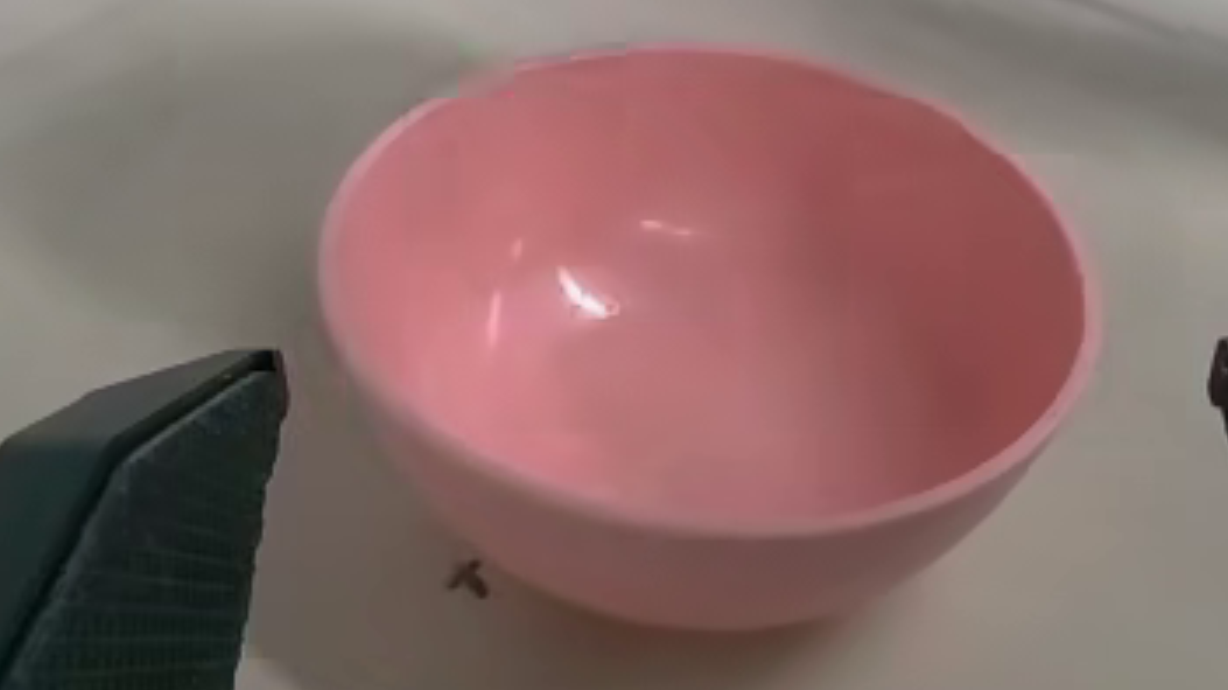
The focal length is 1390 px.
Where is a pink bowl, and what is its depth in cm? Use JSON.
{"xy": [697, 323], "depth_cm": 30.7}
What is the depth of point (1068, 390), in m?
0.215
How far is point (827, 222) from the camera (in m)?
0.296
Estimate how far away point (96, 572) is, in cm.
6.9
